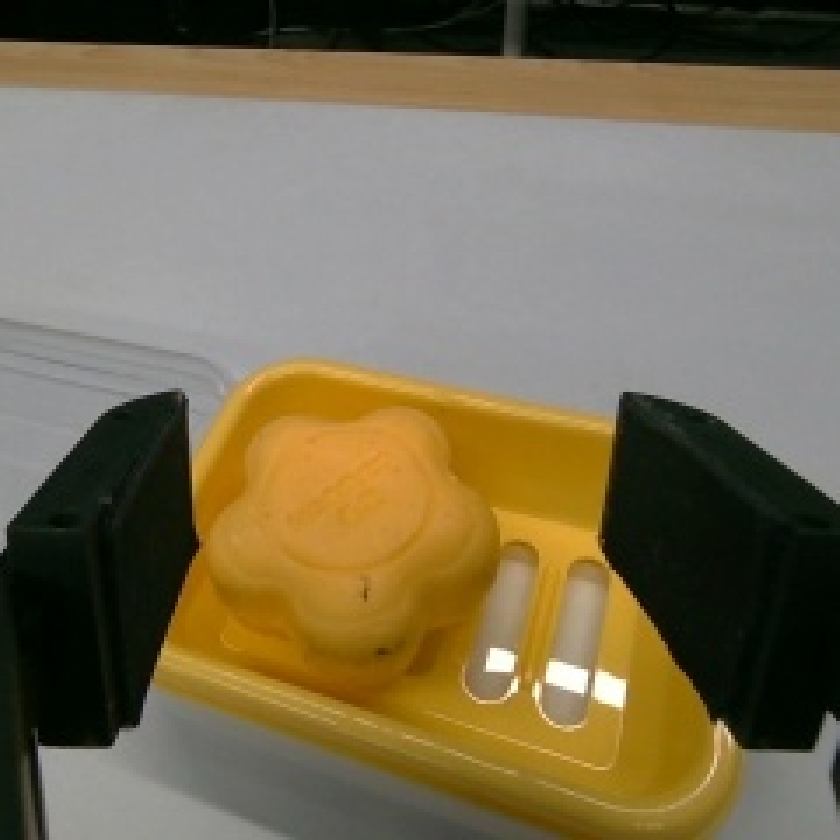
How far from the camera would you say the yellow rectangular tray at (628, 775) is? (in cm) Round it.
16 cm
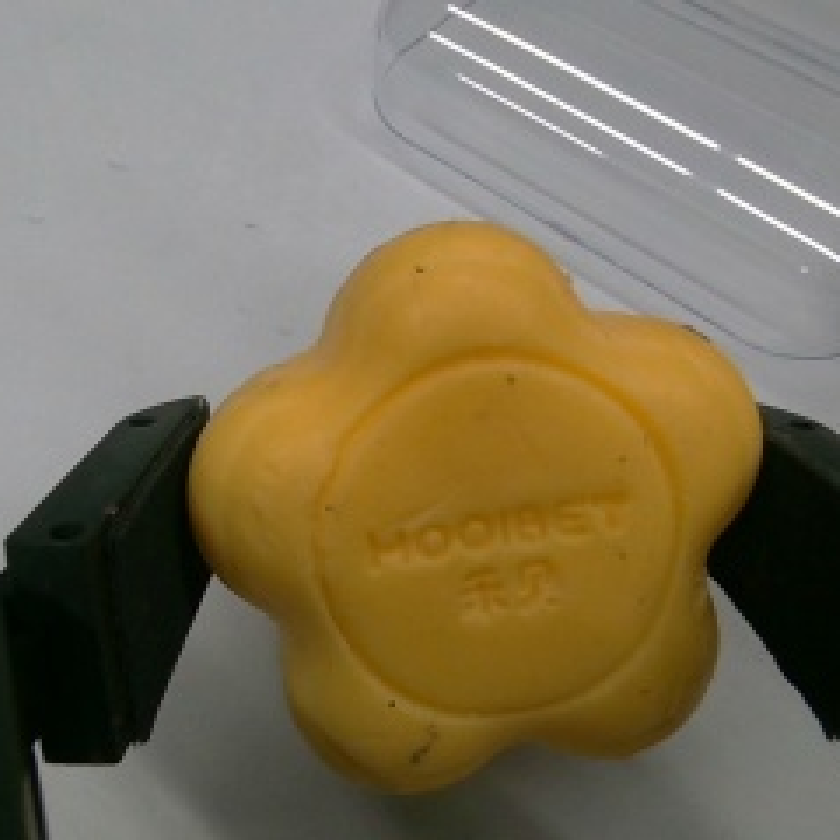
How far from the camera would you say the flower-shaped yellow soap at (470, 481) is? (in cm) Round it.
7 cm
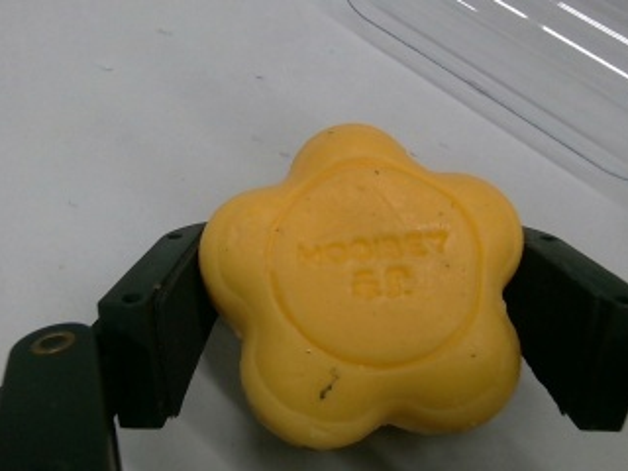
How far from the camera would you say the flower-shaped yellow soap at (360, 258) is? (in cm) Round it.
8 cm
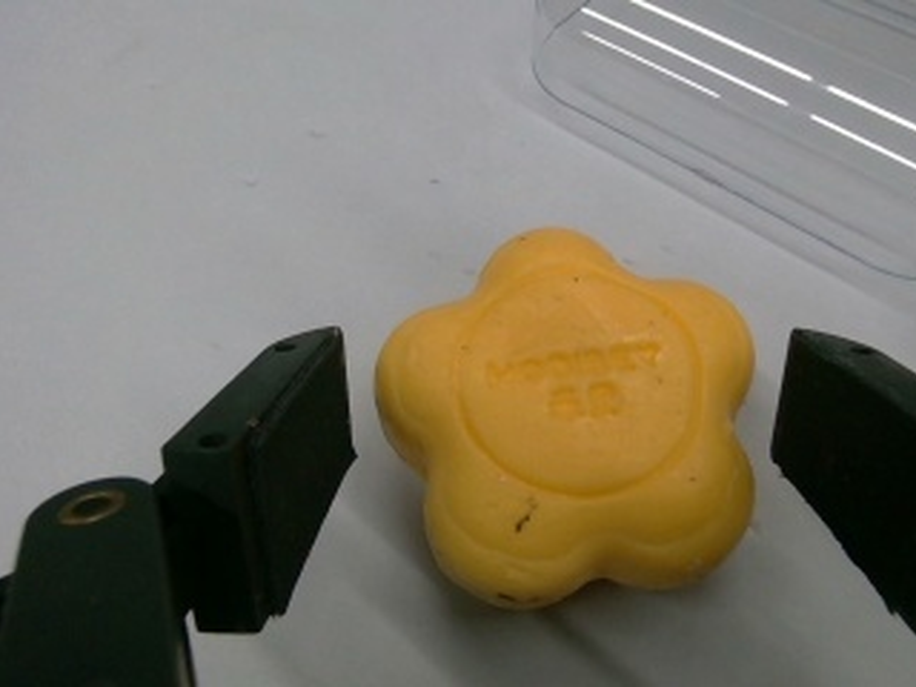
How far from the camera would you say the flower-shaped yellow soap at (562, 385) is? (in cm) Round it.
9 cm
